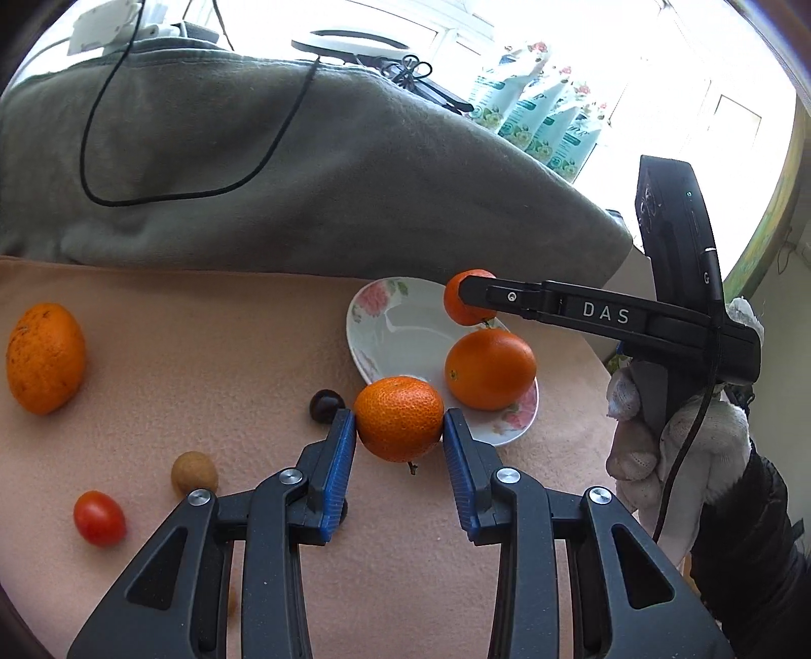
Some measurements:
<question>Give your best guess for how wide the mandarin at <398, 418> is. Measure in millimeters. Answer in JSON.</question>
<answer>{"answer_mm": 34}</answer>
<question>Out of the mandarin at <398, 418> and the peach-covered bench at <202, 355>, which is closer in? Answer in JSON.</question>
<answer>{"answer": "mandarin"}</answer>
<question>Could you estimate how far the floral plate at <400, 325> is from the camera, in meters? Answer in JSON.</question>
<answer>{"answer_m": 0.279}</answer>
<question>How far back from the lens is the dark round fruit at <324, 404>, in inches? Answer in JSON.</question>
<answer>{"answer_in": 7.3}</answer>
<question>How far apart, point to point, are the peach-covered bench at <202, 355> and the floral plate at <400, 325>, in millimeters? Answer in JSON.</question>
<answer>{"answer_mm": 168}</answer>
